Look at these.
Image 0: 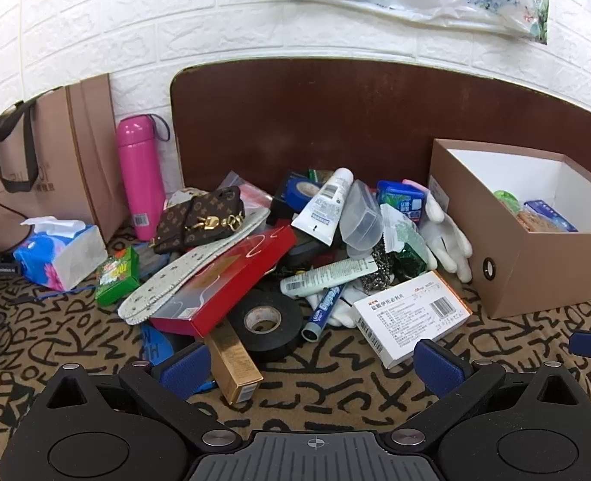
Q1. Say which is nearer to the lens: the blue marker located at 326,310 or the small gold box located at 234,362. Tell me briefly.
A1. Looks like the small gold box.

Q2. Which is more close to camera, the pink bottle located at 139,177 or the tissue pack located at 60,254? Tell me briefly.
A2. The tissue pack, by the look of it.

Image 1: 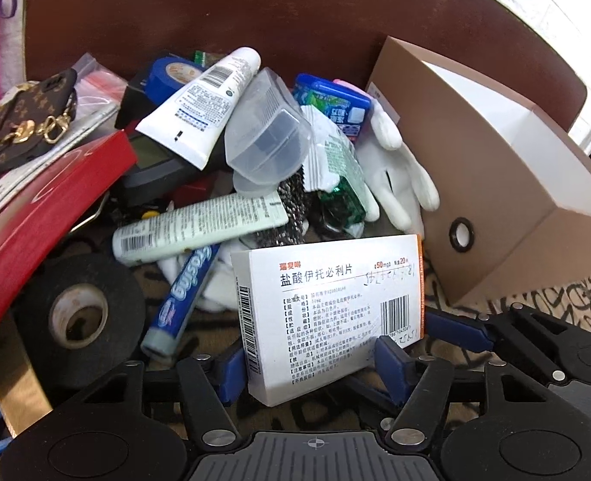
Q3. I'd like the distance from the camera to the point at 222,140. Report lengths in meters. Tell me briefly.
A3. Close to 0.191 m.

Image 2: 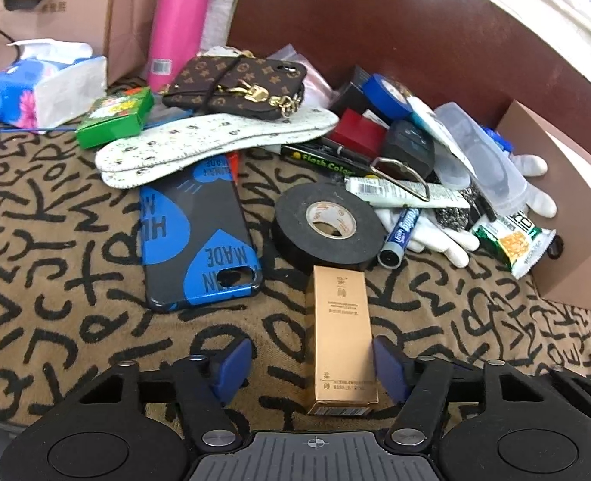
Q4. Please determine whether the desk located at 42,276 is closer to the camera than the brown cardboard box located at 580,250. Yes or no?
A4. yes

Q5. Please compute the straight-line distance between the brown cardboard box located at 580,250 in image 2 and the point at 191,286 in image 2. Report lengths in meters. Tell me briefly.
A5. I get 0.336 m.

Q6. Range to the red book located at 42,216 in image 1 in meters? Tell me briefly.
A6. Approximately 0.098 m.

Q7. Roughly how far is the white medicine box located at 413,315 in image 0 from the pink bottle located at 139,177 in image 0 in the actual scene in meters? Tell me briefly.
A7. It's about 0.418 m.

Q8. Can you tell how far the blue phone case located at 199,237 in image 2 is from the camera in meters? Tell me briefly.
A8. Estimated at 0.188 m.

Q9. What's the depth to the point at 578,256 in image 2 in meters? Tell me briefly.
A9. The camera is 0.223 m from the point at 578,256 in image 2.

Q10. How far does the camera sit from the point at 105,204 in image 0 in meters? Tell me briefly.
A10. Somewhere near 0.441 m.

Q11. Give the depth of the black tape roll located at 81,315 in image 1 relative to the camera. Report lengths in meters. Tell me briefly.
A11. 0.151 m, roughly.

